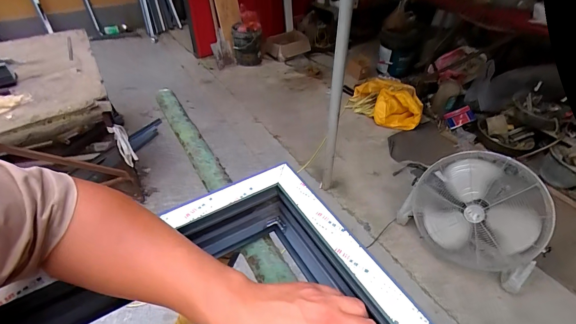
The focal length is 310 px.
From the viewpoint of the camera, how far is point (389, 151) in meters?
2.150

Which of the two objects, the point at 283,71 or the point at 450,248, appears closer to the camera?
the point at 450,248

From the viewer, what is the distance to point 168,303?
1.045 ft

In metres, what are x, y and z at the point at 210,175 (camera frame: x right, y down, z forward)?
(-0.150, 0.026, 0.593)

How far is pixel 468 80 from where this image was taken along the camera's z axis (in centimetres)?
240.9

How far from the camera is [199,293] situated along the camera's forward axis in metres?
0.307

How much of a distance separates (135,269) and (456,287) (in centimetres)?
151.7

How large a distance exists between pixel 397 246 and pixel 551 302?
0.697 metres

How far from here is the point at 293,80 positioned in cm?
276.7

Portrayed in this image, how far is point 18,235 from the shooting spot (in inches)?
10.91

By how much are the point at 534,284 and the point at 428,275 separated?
0.536 m

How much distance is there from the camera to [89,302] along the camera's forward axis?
393 millimetres

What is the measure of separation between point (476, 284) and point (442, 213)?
354 mm

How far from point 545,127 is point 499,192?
1188 mm

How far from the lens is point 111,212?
34.6 centimetres

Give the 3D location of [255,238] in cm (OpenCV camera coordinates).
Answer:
(-5.1, 12.0, 48.3)

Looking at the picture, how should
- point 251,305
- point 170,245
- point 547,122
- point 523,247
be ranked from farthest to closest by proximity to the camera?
1. point 547,122
2. point 523,247
3. point 170,245
4. point 251,305

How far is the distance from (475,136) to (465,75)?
0.499m

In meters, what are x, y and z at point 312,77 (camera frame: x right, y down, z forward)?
(0.220, -0.777, 2.824)

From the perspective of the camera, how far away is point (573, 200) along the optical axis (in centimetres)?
190.2

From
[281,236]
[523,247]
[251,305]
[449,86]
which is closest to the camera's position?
[251,305]

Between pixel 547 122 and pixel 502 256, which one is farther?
pixel 547 122

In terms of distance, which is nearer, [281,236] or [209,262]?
[209,262]
